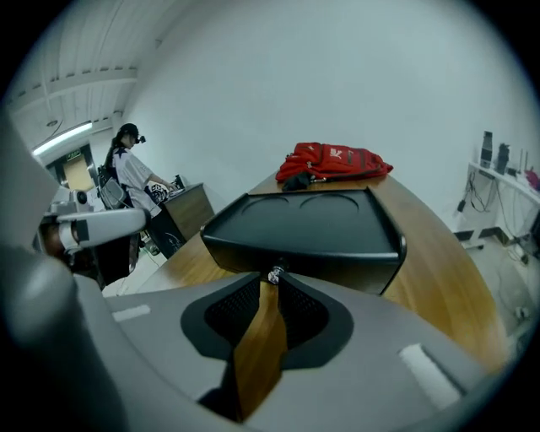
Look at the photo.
Question: How far would I have to move to get from the box located at (303,224) to the point at (357,275) in a straight line? Report lengths in inches.
Answer: 3.2 inches.

Question: How far would I have to move to get from the point at (324,137) to the point at (324,222) in a straight line? Report lengths in inches.
Answer: 29.1 inches.

Question: How far would I have to move to get from the point at (335,109) to the point at (229,191) in a straight line? Report lengths in inches.
Answer: 40.3 inches.

Question: How far would I have to move to get from the point at (311,186) to the point at (171,203) in a straight line? Report lengths in inches.
Answer: 44.8 inches.

Question: So which is further, the point at (311,186) or the box located at (303,224)?
Answer: The point at (311,186).

